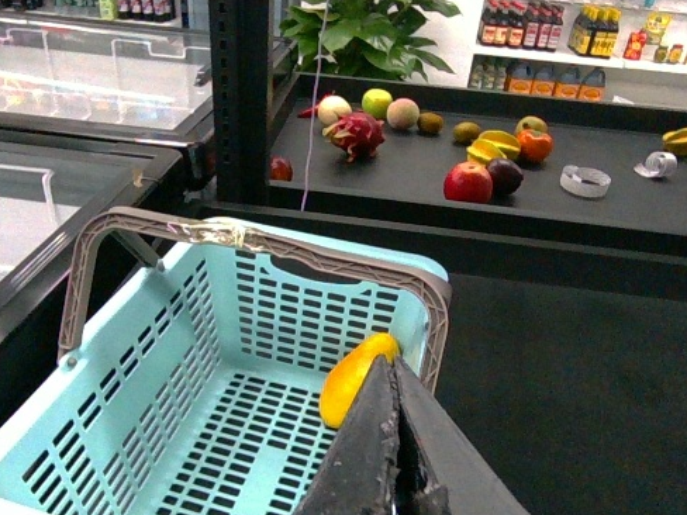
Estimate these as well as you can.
### Which has the larger distance to the camera, point x=679, y=130 or point x=309, y=335?
point x=679, y=130

### Which has the larger distance to the camera, point x=151, y=445 or the basket seen at x=218, y=401?
the basket seen at x=218, y=401

### Which has the larger distance to the camera, point x=394, y=301 or point x=231, y=148?
point x=231, y=148

### Which has the larger distance to the camera, point x=27, y=493 or point x=446, y=208?
point x=446, y=208

